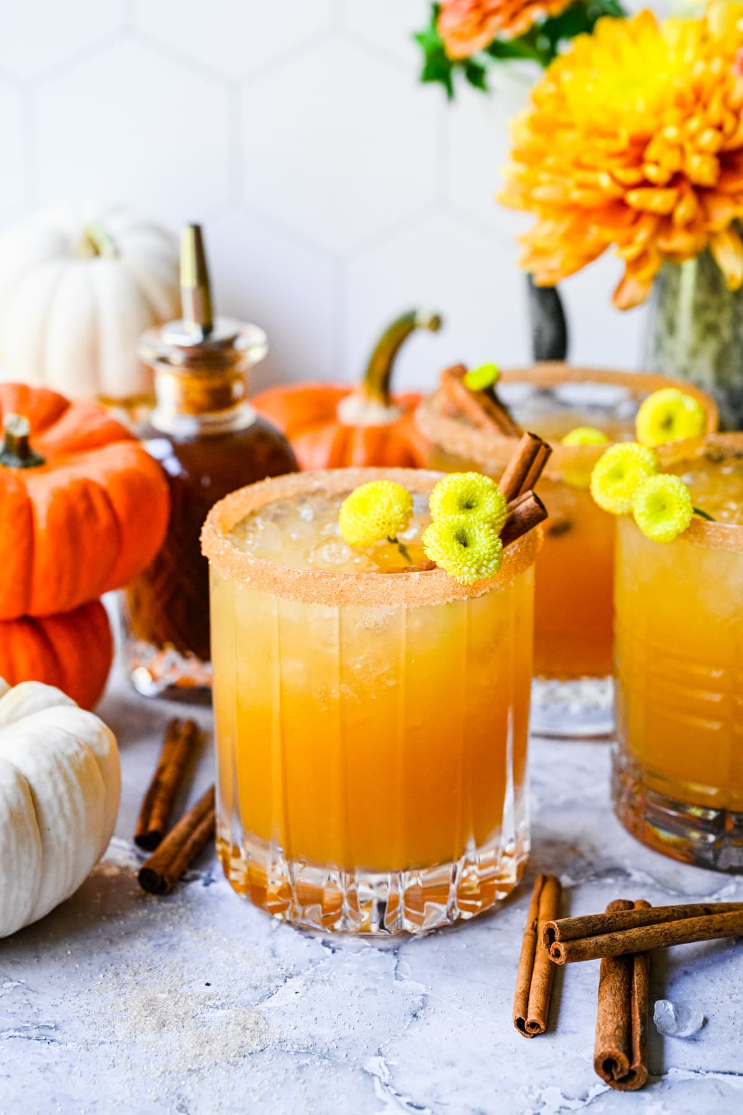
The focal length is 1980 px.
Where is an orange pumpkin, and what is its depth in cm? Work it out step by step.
Position in the image: (353, 411)
Opposite edges: (293, 444), (440, 323)
Size in pixels = √((440 - 293)² + (444 - 323)²) = 190 px
Physical size ≈ 7.3 cm
Depth = focal length × physical size / size in pixels = 1980 × 7.3 / 190 = 76.1 cm
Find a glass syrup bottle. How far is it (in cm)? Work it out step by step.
Position in the image: (194, 475)
Opposite edges: (167, 696), (197, 228)
Size in pixels = √((197 - 167)² + (696 - 228)²) = 469 px
Physical size ≈ 15.2 cm
Depth = focal length × physical size / size in pixels = 1980 × 15.2 / 469 = 64.2 cm
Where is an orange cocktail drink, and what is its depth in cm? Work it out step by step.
Position in the image: (364, 713)
Opposite edges: (314, 476), (411, 928)
Size in pixels = √((411 - 314)² + (928 - 476)²) = 462 px
Physical size ≈ 12.0 cm
Depth = focal length × physical size / size in pixels = 1980 × 12.0 / 462 = 51.4 cm
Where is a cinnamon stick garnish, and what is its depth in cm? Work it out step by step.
Position in the image: (623, 1014)
Opposite edges: (620, 1091), (625, 899)
Size in pixels = √((625 - 620)² + (1091 - 899)²) = 192 px
Physical size ≈ 4.7 cm
Depth = focal length × physical size / size in pixels = 1980 × 4.7 / 192 = 48.5 cm
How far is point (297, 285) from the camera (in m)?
0.855
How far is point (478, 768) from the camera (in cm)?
52.1
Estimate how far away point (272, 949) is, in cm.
51.5
